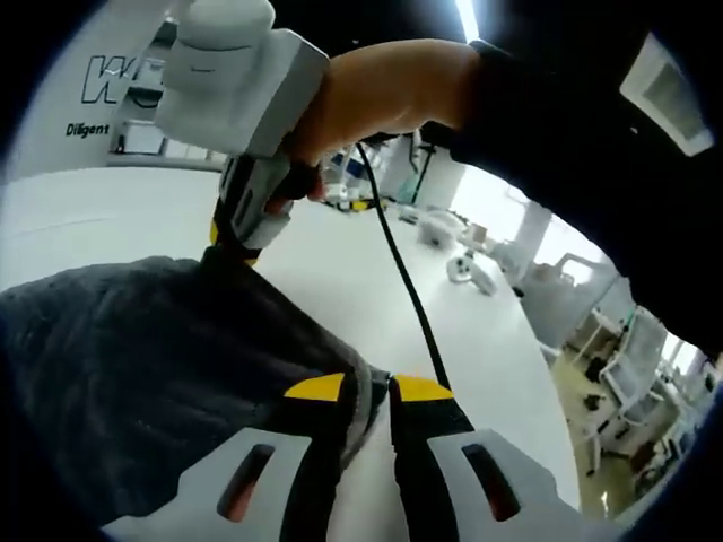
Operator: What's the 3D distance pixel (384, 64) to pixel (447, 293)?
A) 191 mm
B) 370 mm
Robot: B) 370 mm
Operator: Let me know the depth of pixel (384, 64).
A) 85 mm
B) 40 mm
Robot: A) 85 mm
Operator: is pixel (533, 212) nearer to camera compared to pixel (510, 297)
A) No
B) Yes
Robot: A) No
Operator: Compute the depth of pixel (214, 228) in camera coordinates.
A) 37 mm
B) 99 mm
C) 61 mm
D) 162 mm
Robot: D) 162 mm
